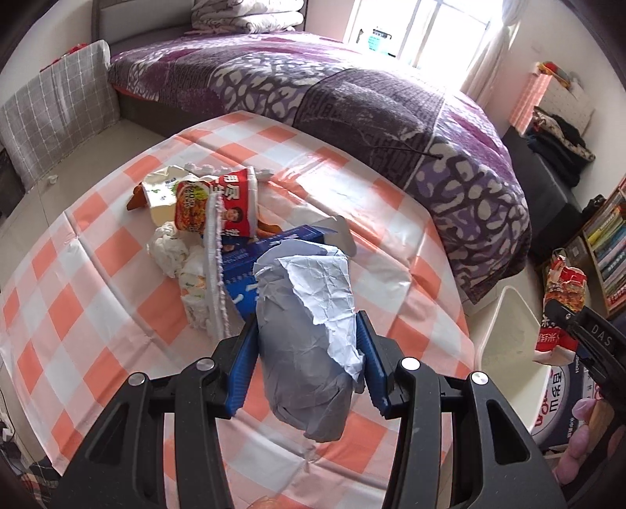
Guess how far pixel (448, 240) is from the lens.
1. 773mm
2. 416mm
2

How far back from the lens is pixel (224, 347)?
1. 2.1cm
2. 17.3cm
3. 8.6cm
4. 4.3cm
3

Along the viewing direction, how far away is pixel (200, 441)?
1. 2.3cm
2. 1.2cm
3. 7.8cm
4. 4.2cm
4

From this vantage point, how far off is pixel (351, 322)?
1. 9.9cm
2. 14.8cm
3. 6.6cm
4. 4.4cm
1

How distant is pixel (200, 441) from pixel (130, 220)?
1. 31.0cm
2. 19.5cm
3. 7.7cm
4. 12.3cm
1

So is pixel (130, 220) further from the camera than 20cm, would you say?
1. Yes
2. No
1

